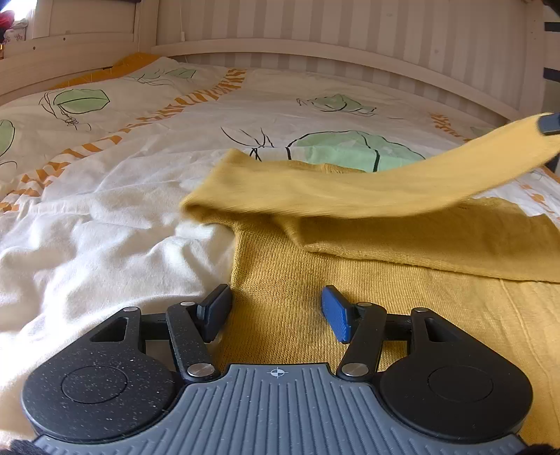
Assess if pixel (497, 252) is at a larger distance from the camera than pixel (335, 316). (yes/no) yes
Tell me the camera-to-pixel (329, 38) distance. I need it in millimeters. 811
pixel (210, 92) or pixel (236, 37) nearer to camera pixel (210, 92)
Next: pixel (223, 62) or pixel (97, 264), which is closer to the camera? pixel (97, 264)
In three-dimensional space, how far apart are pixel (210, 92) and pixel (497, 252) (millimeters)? 746
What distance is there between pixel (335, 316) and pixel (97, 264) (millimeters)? 132
